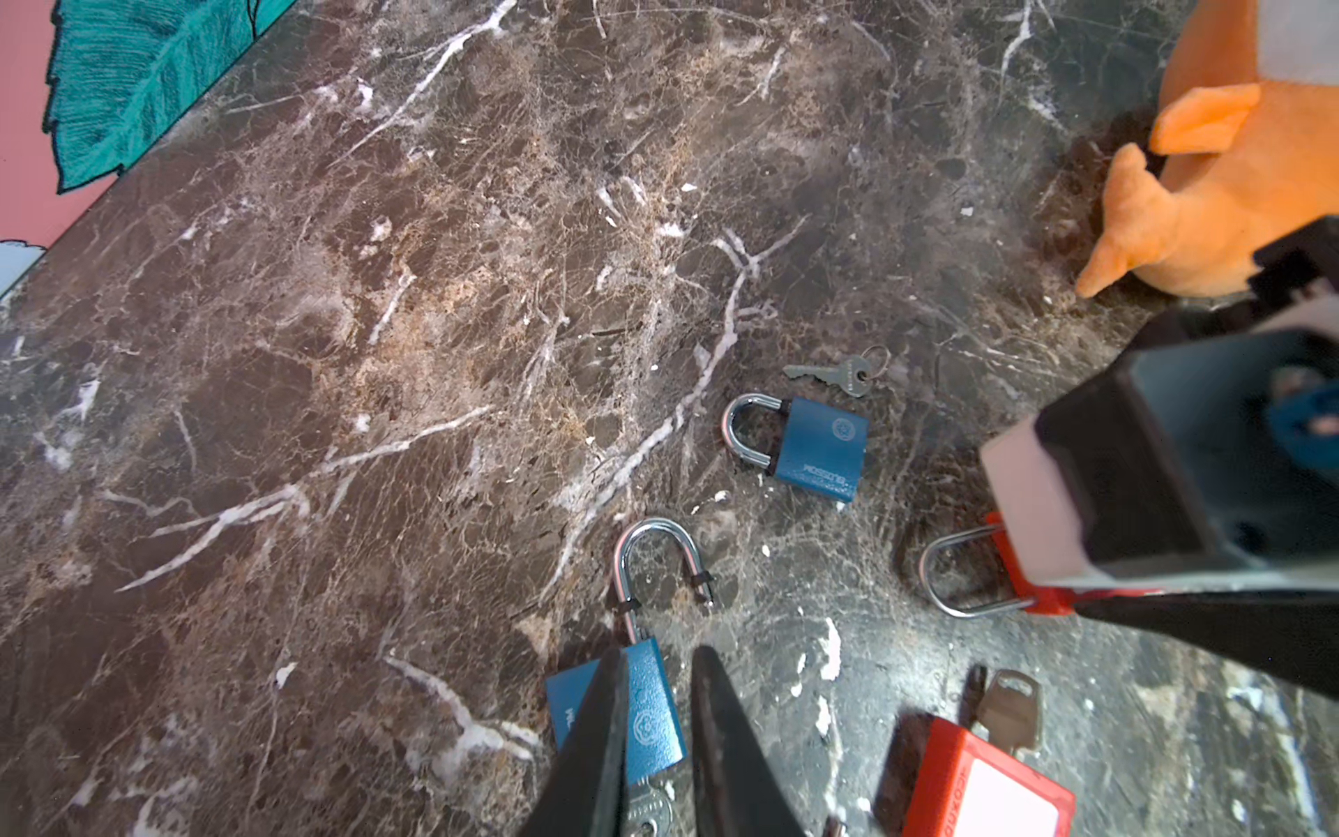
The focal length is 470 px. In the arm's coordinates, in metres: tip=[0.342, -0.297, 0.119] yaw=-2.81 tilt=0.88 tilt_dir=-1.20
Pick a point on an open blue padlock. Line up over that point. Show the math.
Open blue padlock: at (649, 713)
Where the gripper would land: (662, 650)
Gap right in the picture ≈ -0.006 m
Gap up in the picture ≈ -0.019 m
Picture right, in the arm's axes = (cos(yaw), sin(yaw)) = (cos(-2.81), sin(-2.81)) = (-0.946, -0.326)
Picture up, in the arm's axes = (-sin(yaw), cos(yaw)) = (0.326, -0.946)
Move = gap right × picture right + gap up × picture up = -0.006 × (-0.946, -0.326) + (-0.019) × (0.326, -0.946) = (-0.001, 0.020) m
Target = tip + move = (0.342, -0.297) + (-0.001, 0.020) = (0.341, -0.277) m
Distance to move = √((-0.001)² + 0.020²) = 0.02002 m
Already lined up (within 0.02 m)? 0.02002 ≥ 0.02, so no
